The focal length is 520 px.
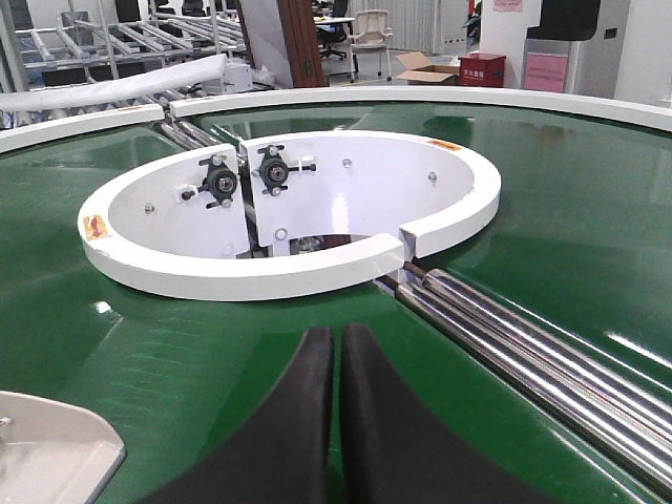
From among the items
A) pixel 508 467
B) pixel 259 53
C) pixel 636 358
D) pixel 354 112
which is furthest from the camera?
pixel 259 53

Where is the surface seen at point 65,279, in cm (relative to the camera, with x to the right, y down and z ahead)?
(-33.6, 5.5, 64.6)

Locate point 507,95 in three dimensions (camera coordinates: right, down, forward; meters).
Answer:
(0.462, -0.382, 1.420)

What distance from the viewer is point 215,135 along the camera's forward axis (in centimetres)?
129.6

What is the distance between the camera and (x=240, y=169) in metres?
1.046

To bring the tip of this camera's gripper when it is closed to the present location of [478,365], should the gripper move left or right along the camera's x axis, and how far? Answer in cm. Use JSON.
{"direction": "right", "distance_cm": 12.5}

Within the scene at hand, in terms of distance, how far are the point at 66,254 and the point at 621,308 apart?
68.3cm

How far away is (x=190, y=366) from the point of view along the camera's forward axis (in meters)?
0.483

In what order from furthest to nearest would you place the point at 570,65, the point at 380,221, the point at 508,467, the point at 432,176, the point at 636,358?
1. the point at 570,65
2. the point at 380,221
3. the point at 432,176
4. the point at 636,358
5. the point at 508,467

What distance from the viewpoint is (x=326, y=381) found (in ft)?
0.341

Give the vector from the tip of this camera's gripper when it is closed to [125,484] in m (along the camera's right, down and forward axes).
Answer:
(-0.151, 0.148, 0.253)

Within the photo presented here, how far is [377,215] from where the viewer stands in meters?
1.098

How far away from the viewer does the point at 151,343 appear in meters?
0.519

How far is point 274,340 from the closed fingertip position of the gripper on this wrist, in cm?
40.3

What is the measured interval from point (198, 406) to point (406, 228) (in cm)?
32.4

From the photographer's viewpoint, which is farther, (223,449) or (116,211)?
(116,211)

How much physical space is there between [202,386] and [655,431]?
14.32 inches

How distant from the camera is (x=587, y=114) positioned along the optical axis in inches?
50.49

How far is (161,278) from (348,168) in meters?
0.591

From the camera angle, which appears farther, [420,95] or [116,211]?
[420,95]

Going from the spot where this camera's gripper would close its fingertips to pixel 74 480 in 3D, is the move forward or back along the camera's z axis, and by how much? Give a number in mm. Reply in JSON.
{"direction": "forward", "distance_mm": 253}

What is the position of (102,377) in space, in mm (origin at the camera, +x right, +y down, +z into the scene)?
(-215, 130, 478)

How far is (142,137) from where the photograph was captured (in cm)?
130.2

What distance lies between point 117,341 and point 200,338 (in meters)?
0.084

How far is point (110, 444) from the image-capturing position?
0.397 metres

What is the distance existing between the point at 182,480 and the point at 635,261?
2.199 ft

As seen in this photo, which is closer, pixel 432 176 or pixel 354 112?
pixel 432 176
